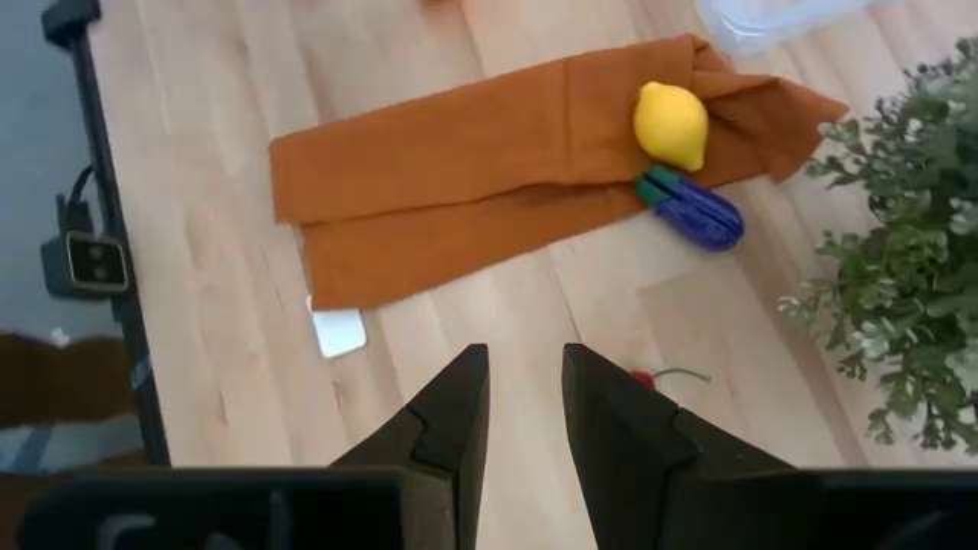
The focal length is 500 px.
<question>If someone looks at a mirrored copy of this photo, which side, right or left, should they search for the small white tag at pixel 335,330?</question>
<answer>right</answer>
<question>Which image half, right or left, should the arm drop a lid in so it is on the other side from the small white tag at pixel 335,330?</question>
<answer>right</answer>
